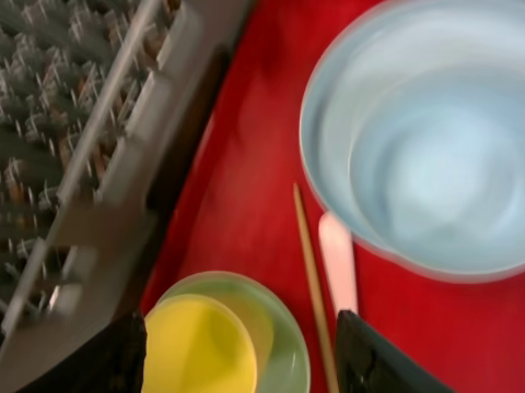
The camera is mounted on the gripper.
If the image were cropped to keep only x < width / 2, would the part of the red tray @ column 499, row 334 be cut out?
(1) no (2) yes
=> 2
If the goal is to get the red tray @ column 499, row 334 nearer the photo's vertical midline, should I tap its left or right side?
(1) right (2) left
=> 1
